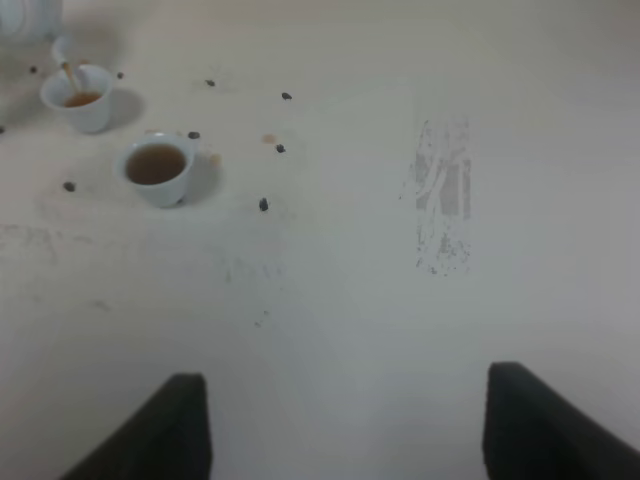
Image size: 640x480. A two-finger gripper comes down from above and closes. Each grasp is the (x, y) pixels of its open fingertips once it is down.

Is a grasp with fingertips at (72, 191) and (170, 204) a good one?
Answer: No

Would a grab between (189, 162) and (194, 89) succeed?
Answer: No

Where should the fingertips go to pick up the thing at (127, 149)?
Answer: [[103, 198], [216, 165]]

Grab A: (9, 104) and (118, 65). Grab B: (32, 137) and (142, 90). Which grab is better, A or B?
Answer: B

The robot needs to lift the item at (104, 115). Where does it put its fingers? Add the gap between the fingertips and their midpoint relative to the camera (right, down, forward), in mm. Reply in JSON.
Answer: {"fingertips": [[35, 125], [136, 94]], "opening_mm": 66, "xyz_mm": [-157, -77, 342]}

